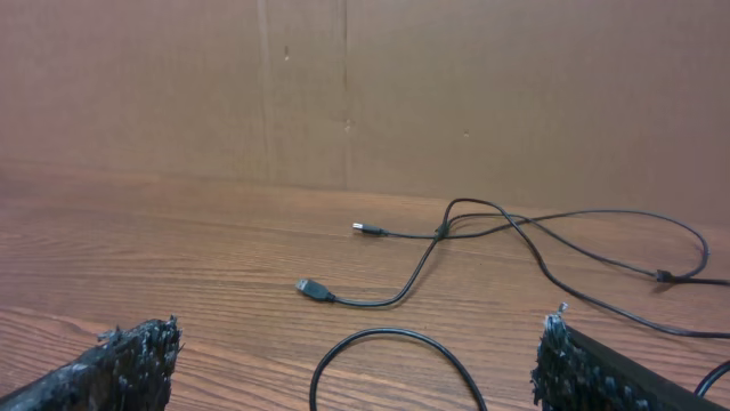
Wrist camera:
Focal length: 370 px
How much more forward travel do the fingers need to be level with the small plug @ (310,287)?
1. 12.3 centimetres
2. 2.9 centimetres
3. 6.0 centimetres
4. 25.1 centimetres
Answer: 4
How far do I need to slide sideways to line up with the small plug @ (310,287)?
1. left 5.6 centimetres
2. right 5.6 centimetres
Answer: 1
